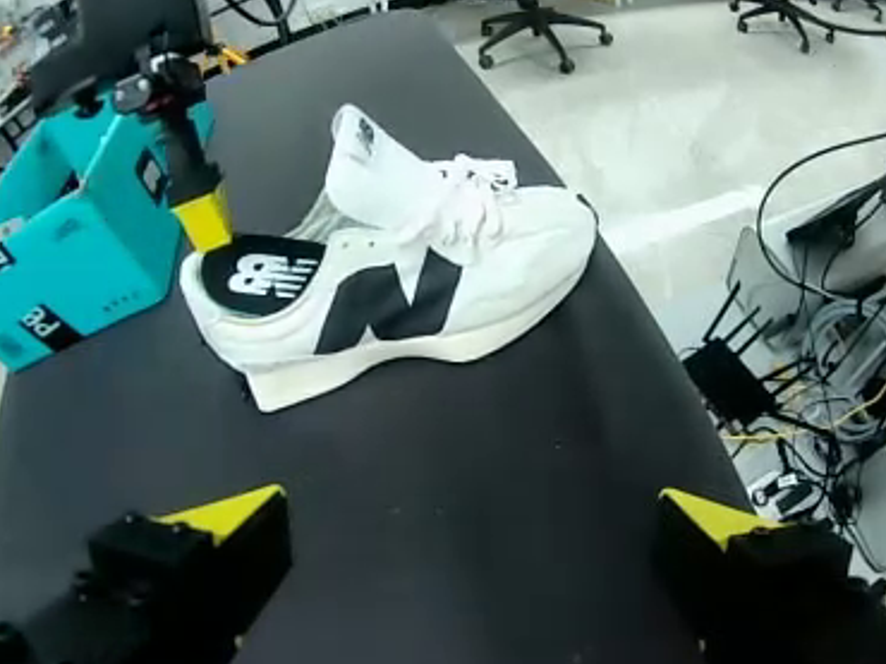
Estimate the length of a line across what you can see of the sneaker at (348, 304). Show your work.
True span ≈ 24.0 cm
Endpoints: (254, 394), (499, 160)
Apparent span = sqrt((499 - 254)^2 + (394 - 160)^2) = 339 px
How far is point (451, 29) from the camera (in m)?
2.564
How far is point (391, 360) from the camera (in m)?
0.364
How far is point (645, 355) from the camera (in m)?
0.330
